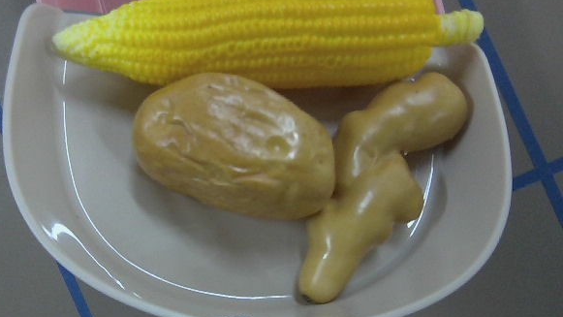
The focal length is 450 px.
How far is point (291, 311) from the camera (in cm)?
18.0
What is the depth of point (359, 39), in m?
0.195
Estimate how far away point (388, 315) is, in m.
0.160
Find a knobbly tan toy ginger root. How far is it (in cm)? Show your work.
Pixel: (413, 116)
Edges: (313, 302), (427, 74)
Apparent size = sqrt((427 - 313)^2 + (302 - 74)^2) = 255 px
Actual size: about 11.6 cm
Depth = focal length * actual size / apparent size = 450 * 11.6 / 255 = 20.5 cm
